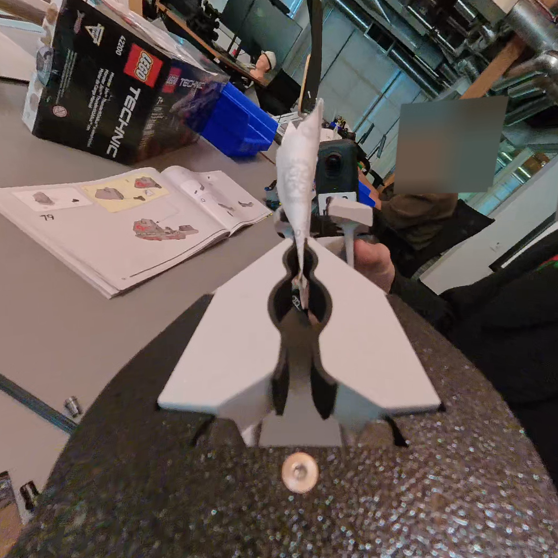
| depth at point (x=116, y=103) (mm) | 333 |
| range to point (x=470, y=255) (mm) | 3842 |
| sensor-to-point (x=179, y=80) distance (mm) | 365 |
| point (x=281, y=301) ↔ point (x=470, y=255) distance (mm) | 4603 |
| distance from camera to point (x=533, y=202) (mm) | 3435 |
